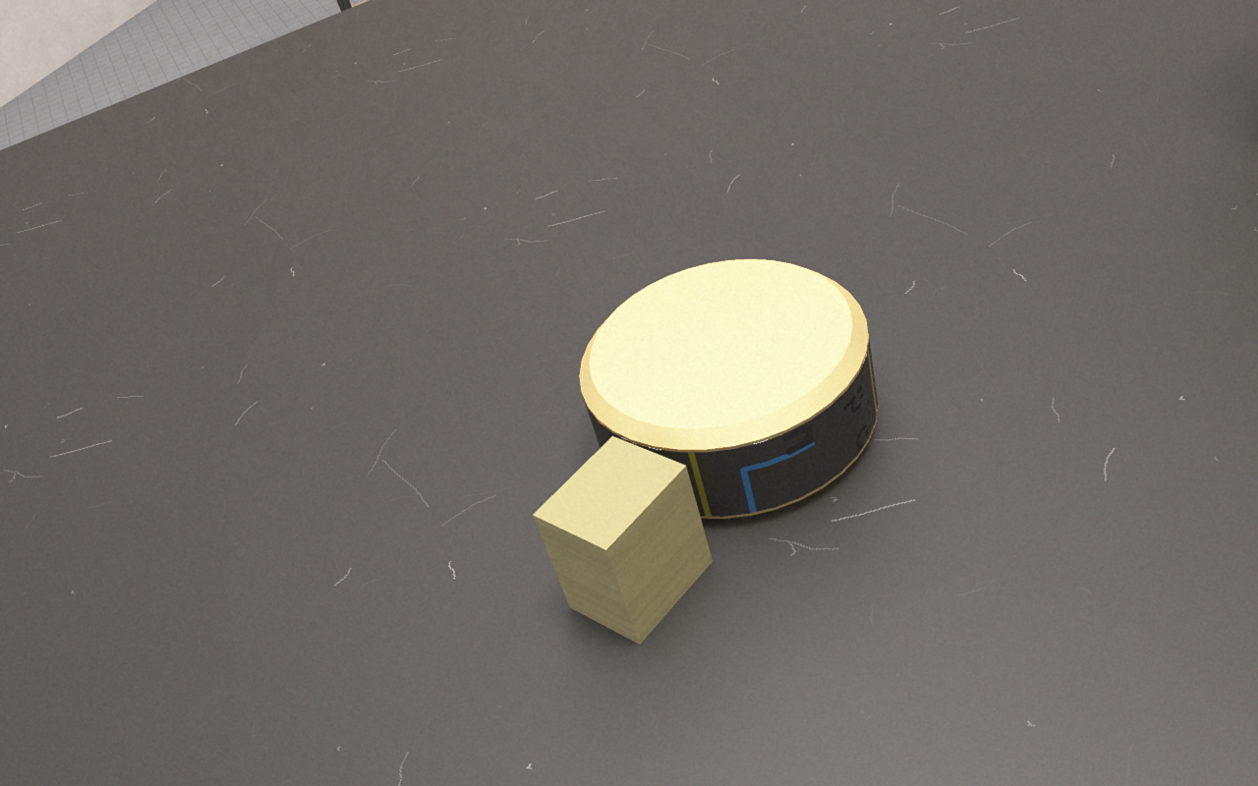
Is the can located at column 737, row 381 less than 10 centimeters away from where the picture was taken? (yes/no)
No.

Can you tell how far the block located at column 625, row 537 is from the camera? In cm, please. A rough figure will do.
Approximately 31 centimeters.

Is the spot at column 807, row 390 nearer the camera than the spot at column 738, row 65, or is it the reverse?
The spot at column 807, row 390 is in front.

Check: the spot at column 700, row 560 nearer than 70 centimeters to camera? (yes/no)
Yes.

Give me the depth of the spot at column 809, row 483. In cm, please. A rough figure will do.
Around 34 centimeters.

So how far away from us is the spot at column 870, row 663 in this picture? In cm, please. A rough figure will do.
About 30 centimeters.

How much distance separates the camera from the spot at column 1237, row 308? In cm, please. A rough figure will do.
Roughly 37 centimeters from the viewpoint.

